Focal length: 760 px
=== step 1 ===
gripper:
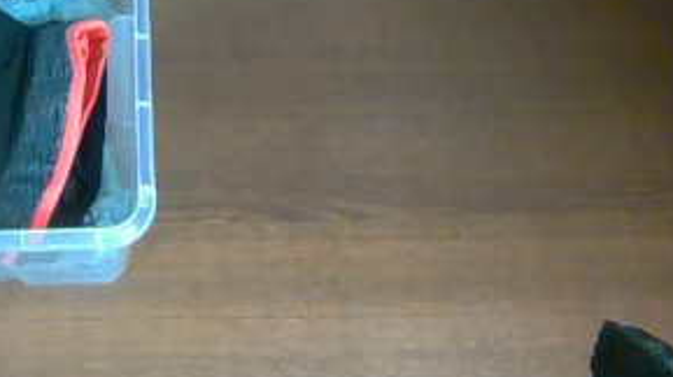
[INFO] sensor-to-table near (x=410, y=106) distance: 26 inches
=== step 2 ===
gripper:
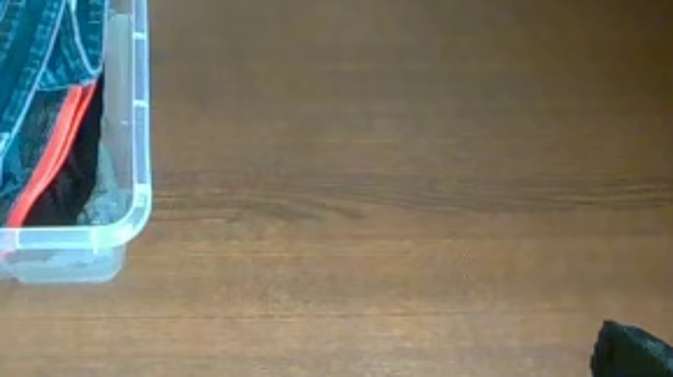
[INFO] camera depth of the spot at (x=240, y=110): 24 inches
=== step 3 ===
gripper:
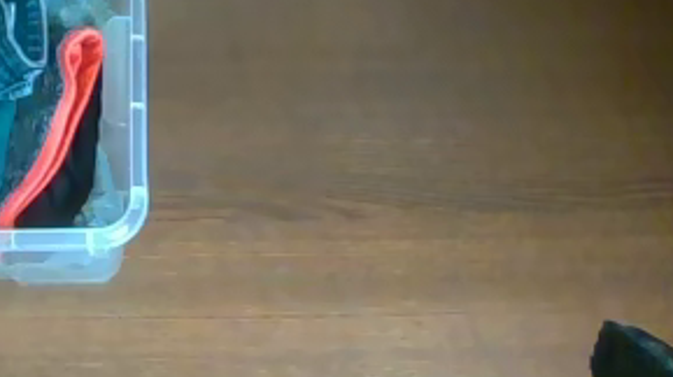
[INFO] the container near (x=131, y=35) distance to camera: 18 inches
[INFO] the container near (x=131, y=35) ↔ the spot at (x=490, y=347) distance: 13 inches
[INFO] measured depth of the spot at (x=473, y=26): 28 inches
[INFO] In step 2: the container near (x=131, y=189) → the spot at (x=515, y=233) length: 13 inches
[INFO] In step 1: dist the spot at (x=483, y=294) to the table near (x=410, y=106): 6 inches
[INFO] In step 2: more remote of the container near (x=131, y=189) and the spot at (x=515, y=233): The spot at (x=515, y=233)
